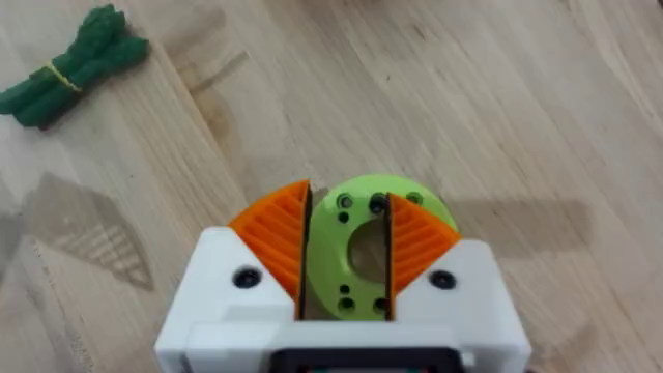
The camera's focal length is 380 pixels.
depth to point <470, 254> (centimeters) = 15.1
point <426, 325> or point <346, 65> farther away = point <346, 65>
point <248, 69> depth from viewpoint (centimeters) = 25.4
point <426, 325> → point <248, 69> length (centimeters) = 20.3
